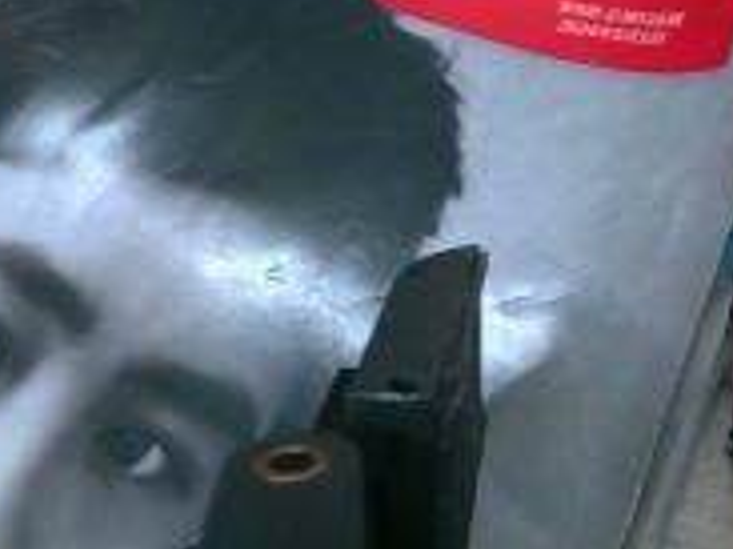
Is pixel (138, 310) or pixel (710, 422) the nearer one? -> Pixel (710, 422)
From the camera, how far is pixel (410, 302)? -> About 0.083 m
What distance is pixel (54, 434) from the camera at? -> About 0.128 m
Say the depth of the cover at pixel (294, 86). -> About 0.143 m
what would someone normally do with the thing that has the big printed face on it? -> it looks like a book or magazine, so it's normally for reading.
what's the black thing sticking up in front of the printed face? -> probably part of the gripper
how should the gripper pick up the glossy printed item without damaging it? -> grip it gently by an edge and keep it flat so the cover doesn't crease or slip.
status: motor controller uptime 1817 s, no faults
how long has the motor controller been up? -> 1817 s
